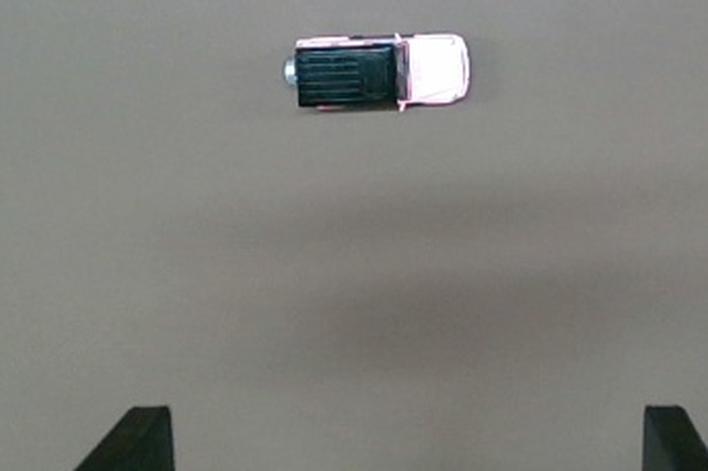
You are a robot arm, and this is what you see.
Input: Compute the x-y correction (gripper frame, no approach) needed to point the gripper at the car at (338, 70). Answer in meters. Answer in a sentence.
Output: The gripper should go 0.077 m to the left and 0.062 m up.
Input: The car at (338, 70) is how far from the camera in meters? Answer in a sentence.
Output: Measured from the camera, the car at (338, 70) is 0.565 m away.
